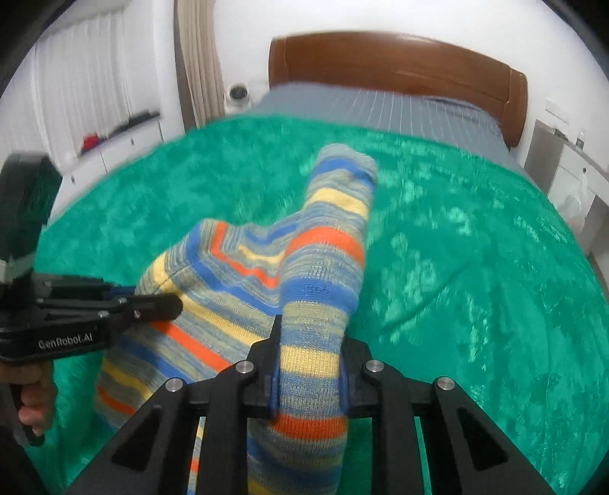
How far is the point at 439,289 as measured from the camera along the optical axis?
0.21 metres

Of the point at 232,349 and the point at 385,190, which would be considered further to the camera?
the point at 385,190

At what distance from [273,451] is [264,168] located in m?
0.44

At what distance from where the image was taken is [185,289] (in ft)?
0.51

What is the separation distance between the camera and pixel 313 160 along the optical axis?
452 millimetres

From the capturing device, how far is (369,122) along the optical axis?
826mm

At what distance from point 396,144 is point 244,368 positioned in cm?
66.5

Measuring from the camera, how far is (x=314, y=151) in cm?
49.2

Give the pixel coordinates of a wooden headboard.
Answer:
(400, 57)

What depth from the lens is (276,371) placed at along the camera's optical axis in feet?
0.25

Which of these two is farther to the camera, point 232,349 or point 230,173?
point 230,173

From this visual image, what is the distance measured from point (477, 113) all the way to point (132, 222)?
1.51 meters

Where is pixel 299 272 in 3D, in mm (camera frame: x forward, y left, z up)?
(106, 3, -5)

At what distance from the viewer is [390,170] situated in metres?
0.42

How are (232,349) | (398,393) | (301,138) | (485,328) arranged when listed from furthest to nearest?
(301,138), (485,328), (232,349), (398,393)

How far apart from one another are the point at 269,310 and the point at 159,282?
0.277 ft

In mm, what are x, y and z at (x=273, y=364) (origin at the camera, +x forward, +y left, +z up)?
(79, 12, -37)

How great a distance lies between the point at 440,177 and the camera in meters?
0.41
